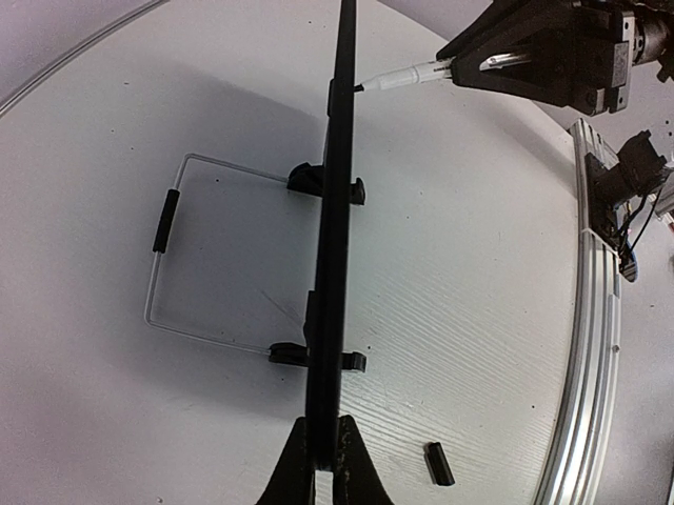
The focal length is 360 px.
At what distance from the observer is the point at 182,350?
24.7 cm

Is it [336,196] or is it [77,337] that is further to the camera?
[77,337]

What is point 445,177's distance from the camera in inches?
15.80

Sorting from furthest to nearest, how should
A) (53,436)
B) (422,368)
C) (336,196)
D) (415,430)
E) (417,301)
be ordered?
(417,301) → (422,368) → (415,430) → (53,436) → (336,196)

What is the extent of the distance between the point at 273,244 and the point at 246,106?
16.4 cm

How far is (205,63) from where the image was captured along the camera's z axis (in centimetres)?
37.4

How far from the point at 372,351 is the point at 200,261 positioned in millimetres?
160

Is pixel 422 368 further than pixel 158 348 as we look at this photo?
Yes

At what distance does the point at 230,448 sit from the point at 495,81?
0.292m

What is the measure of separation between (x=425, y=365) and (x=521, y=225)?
235 mm

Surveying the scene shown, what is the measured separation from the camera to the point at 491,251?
0.374 metres

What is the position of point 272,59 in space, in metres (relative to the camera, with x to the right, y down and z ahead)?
(-0.070, -0.235, 0.406)

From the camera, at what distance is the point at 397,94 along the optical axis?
1.457 ft

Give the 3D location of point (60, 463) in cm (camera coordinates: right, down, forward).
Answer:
(-19.8, 16.1, 17.9)

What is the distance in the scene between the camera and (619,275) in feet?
1.415

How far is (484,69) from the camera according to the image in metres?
0.165

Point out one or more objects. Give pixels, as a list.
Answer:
- wire stand (165, 221)

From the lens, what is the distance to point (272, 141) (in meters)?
0.350
